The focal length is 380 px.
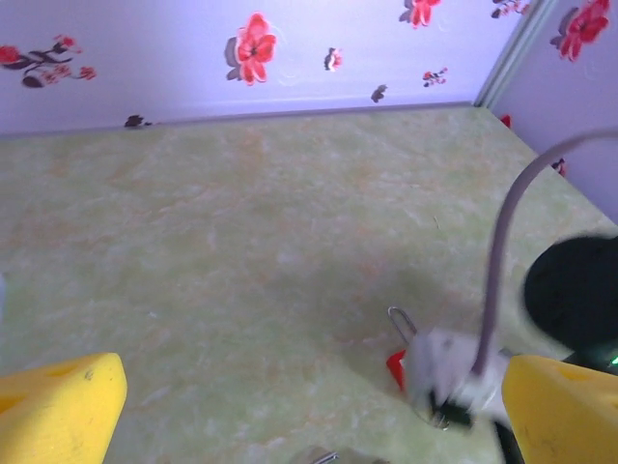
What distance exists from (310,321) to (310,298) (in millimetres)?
32

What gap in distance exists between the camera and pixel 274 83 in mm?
694

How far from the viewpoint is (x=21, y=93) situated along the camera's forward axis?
1.797 feet

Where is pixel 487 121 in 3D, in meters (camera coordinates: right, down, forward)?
(0.406, -0.252, 0.860)

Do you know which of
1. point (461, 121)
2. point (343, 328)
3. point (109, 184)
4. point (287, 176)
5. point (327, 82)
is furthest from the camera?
point (461, 121)

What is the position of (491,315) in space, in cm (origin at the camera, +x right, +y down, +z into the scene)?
(9.4, 4.3, 19.3)

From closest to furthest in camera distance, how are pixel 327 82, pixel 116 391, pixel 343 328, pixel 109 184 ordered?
pixel 116 391 → pixel 343 328 → pixel 109 184 → pixel 327 82

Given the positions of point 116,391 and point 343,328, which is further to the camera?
point 343,328

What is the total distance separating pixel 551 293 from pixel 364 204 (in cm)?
42.6

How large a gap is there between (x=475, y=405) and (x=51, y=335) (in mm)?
396

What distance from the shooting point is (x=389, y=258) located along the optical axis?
1.759ft

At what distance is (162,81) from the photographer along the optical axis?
613mm

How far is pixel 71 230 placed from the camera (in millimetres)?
471

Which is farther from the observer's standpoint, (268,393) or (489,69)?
(489,69)

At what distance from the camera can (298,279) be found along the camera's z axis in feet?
1.590

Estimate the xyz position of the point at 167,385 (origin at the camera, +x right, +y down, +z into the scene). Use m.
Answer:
(-0.141, 0.152, 0.374)

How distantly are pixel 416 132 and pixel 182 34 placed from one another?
18.36 inches

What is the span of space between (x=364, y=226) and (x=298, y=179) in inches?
5.20

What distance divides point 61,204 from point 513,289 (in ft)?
2.071

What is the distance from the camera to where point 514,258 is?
1.913 ft

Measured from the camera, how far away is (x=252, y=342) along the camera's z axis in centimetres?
41.9

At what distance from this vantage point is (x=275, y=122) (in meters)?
0.705

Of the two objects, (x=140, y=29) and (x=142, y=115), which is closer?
(x=140, y=29)
